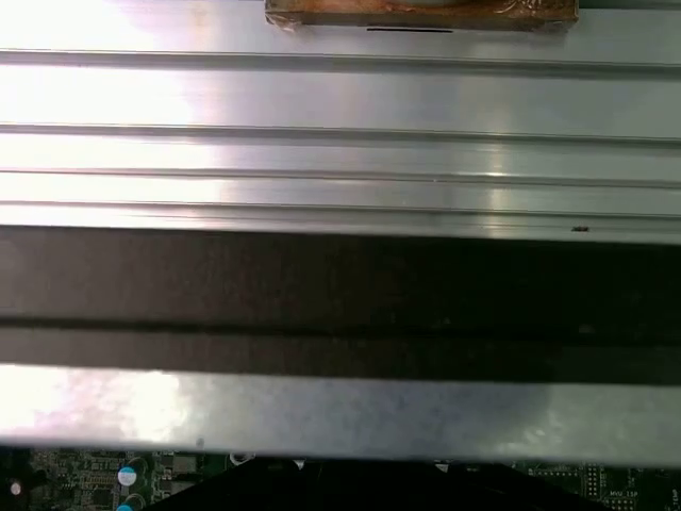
- distance from camera to pixel [608, 56]: 21.5 cm
- camera depth of pixel [446, 50]: 21.6 cm
- depth of pixel [420, 114]: 21.5 cm
- pixel [602, 226] depth value: 21.8 cm
- est. distance pixel [360, 70] to pixel [420, 114]: 3.8 cm
- range to pixel [360, 70]: 21.6 cm
- pixel [302, 188] / pixel [608, 56] distance: 17.1 cm
